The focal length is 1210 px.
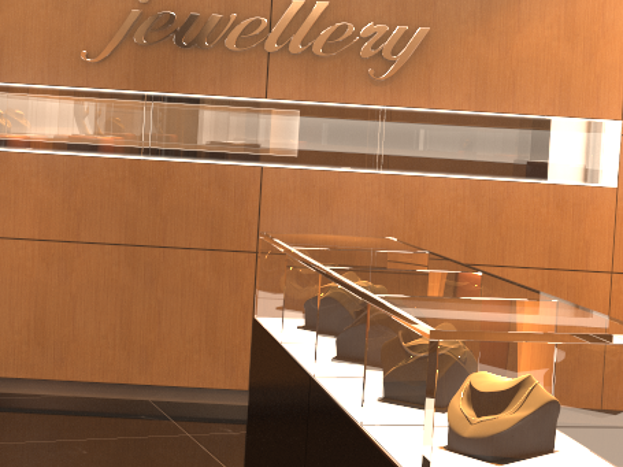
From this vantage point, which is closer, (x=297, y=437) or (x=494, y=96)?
(x=297, y=437)

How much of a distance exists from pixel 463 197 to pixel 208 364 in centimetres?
182

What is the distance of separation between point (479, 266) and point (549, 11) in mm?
1584

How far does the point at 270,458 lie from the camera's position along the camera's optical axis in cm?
478

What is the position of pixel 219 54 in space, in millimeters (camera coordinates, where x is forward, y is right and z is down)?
(7178, -545, -1066)

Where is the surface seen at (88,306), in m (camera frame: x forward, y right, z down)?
(7.29, -1.33, 0.43)

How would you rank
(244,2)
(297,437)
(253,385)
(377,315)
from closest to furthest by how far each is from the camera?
1. (377,315)
2. (297,437)
3. (253,385)
4. (244,2)

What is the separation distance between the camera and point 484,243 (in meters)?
7.30

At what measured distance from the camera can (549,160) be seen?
23.8ft

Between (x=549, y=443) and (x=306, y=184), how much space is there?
4412 mm

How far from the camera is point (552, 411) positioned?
9.68ft

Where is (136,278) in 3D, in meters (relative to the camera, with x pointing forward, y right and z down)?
(7.28, -1.04, 0.27)

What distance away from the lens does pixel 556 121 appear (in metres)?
7.25

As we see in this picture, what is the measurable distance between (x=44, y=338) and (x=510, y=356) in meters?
4.86

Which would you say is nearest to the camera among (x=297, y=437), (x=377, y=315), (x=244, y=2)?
(x=377, y=315)

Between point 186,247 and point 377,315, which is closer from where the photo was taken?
point 377,315

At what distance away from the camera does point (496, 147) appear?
7256mm

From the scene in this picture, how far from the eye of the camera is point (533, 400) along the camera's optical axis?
2.94m

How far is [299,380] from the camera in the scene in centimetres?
430

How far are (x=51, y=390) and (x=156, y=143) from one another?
5.32ft

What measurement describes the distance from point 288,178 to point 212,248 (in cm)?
61

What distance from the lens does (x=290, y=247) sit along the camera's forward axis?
4690mm

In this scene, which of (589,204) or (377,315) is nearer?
(377,315)
